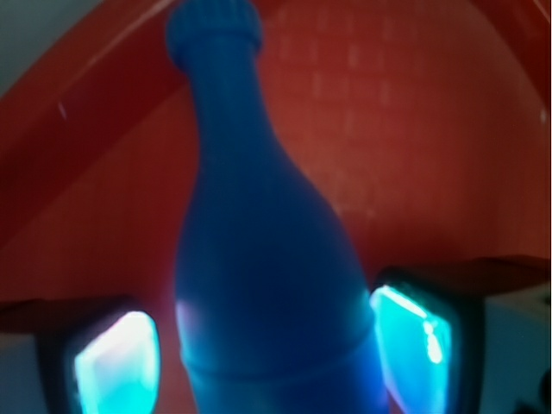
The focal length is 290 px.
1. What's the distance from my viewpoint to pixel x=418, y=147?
0.091 m
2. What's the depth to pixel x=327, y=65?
0.091 m
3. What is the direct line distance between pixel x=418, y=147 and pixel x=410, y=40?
0.036 m
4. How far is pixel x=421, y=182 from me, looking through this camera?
0.091 m
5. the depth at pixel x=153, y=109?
0.084 m
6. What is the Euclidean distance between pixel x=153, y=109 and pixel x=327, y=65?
0.057 m
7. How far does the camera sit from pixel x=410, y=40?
0.090 m
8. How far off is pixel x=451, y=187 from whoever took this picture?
0.091 m
